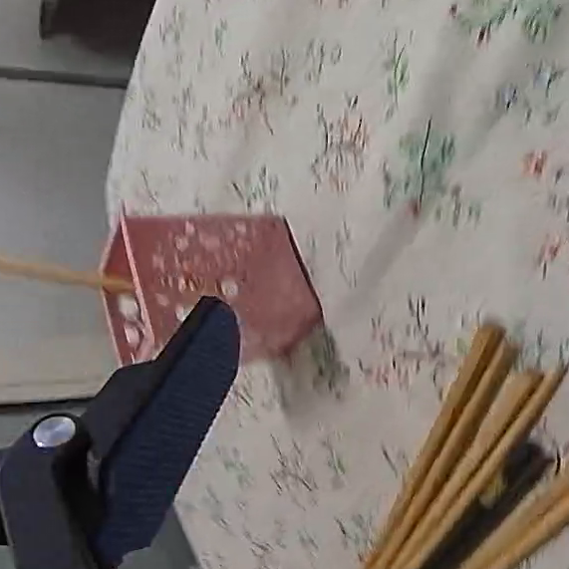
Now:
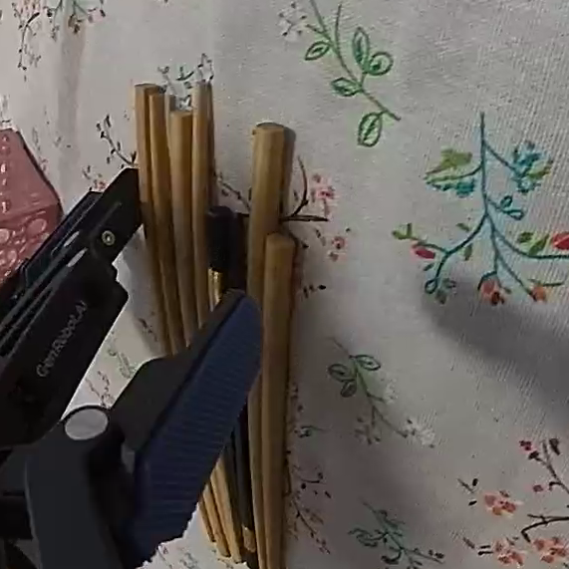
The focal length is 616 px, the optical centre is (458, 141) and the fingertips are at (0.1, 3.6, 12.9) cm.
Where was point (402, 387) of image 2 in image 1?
out of view
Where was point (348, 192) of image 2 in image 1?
out of view
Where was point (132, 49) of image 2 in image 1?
[484, 275]
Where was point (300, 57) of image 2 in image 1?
out of view
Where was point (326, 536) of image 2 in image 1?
out of view
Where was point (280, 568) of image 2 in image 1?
out of view
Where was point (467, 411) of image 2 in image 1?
out of view
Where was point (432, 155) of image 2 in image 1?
out of view
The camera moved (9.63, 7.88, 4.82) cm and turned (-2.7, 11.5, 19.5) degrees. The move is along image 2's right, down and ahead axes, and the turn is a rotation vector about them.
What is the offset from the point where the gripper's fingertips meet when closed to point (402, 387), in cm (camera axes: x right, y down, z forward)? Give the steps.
Match in image 1: out of view, so can't triangulate
Depth by eye ≈ 15.9 cm
Right of the camera ≈ -1.5 cm
Down from the camera ≈ 6.8 cm
Offset = (right, down, depth) - fingertips = (-1.5, 6.8, 15.9) - (0.1, 3.6, 12.9) = (-1.6, 3.2, 3.0) cm
If I closed now, would that point be between the fingertips? no
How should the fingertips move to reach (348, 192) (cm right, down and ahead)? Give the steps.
Match in image 1: out of view, so can't triangulate
Depth by eye ≈ 15.6 cm
Right of the camera = (x - centre x) * depth / focal length = (348 - 458) * 15.6 / 616 = -2.8 cm
Down from the camera = (y - centre y) * depth / focal length = (192 - 141) * 15.6 / 616 = 1.3 cm
Offset = (right, down, depth) - fingertips = (-2.8, 1.3, 15.6) - (0.1, 3.6, 12.9) = (-2.9, -2.3, 2.7) cm
If I closed now, would that point be between the fingertips? no
